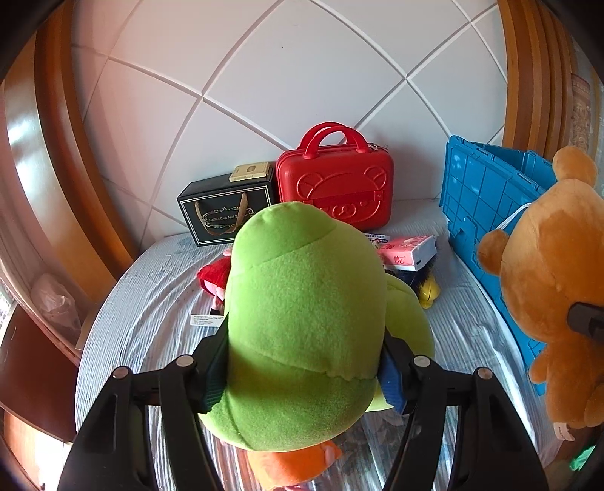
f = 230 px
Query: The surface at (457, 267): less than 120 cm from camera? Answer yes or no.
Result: Yes.
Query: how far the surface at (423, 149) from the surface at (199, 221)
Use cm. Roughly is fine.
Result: Approximately 75 cm.
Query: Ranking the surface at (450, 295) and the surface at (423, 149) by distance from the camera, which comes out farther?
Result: The surface at (423, 149).
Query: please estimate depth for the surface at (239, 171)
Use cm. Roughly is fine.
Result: Approximately 60 cm.
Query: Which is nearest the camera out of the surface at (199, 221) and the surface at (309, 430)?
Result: The surface at (309, 430).
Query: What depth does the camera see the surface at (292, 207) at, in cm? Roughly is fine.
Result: Approximately 9 cm.
